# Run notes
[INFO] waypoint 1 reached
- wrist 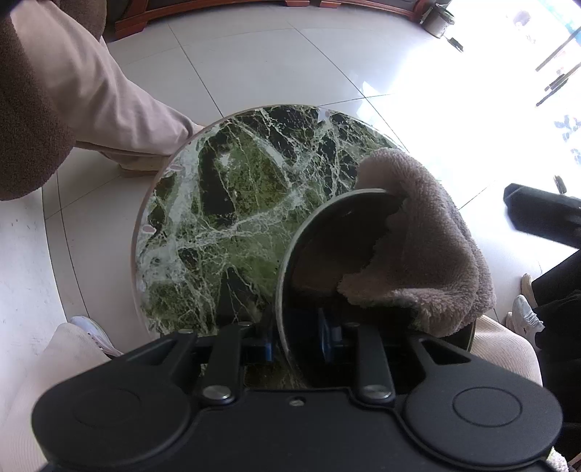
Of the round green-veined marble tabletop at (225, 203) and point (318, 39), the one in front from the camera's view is the round green-veined marble tabletop at (225, 203).
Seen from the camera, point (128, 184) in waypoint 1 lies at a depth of 24.5 inches.
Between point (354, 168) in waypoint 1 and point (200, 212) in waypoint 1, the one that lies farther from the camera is point (354, 168) in waypoint 1.
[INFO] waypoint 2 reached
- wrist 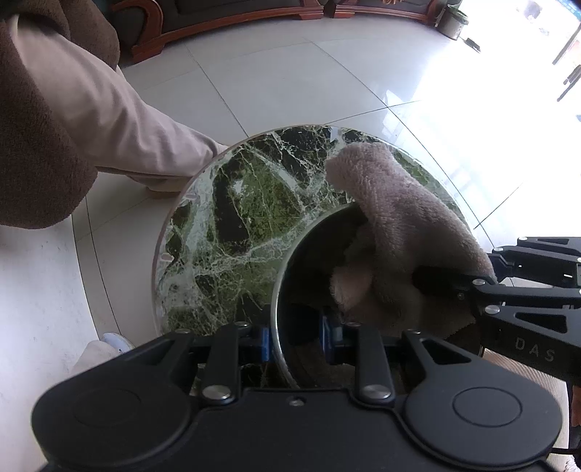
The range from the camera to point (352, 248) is 6.0 inches.
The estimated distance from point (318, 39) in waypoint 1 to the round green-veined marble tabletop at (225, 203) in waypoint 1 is 51.1 inches.
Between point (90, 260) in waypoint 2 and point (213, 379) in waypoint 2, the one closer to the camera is point (213, 379) in waypoint 2.
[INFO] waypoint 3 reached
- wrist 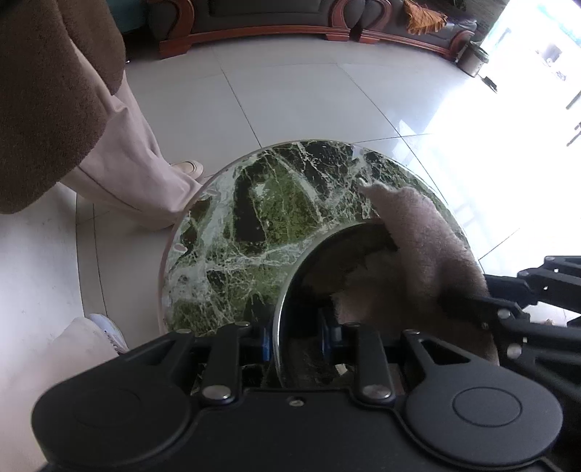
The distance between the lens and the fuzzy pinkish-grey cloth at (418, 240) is 5.4 inches.
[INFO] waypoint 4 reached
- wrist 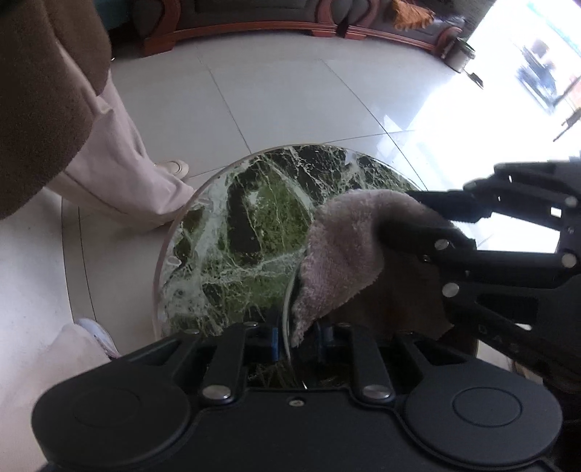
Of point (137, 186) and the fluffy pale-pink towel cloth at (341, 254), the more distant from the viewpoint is point (137, 186).
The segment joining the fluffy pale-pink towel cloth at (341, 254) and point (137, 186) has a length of 17.6 inches.
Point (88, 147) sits 11.8 inches from the camera.
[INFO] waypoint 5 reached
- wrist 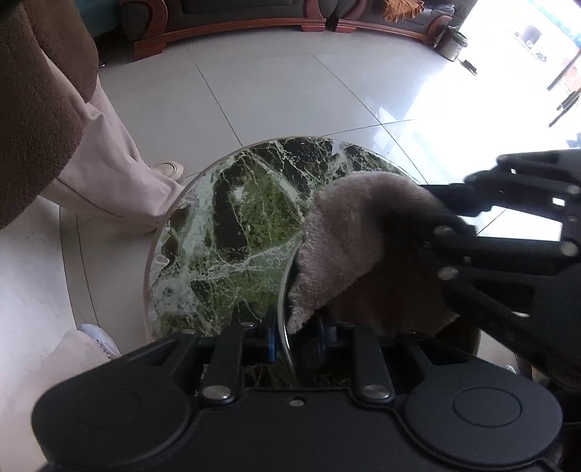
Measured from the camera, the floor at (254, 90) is 36.6 inches away.
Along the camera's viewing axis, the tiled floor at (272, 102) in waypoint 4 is 36.7 inches out.
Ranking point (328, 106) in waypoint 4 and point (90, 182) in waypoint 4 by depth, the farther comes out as point (328, 106) in waypoint 4.
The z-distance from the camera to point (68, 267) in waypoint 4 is 21.7 inches.
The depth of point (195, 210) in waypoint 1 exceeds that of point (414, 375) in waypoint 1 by 4.3 inches.
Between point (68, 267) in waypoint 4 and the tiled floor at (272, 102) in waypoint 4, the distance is 35.7 inches.
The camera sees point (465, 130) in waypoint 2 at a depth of 38.3 inches.
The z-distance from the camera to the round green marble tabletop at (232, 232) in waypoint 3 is 7.9 inches.
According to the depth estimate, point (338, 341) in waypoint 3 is 4.0 inches from the camera.
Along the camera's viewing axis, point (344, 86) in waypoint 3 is 42.1 inches out.
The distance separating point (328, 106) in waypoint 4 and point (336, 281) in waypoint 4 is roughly 41.4 inches.
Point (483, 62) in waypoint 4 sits 58.6 inches from the camera.
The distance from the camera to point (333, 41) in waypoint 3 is 49.6 inches.
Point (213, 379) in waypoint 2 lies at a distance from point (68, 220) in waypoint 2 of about 35.1 inches.
